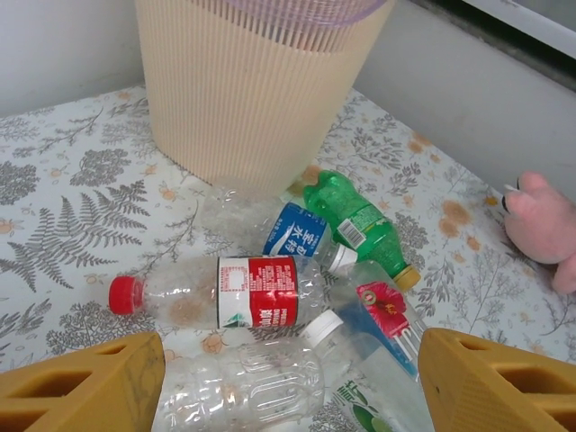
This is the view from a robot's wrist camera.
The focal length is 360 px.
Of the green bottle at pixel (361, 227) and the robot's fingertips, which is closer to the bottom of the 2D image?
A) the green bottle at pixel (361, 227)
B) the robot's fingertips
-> B)
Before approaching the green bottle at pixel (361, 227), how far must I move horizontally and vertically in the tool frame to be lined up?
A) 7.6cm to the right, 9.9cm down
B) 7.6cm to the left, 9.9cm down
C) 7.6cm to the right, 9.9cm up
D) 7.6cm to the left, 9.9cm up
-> A)
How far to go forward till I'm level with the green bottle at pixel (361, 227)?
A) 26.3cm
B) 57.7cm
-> A)
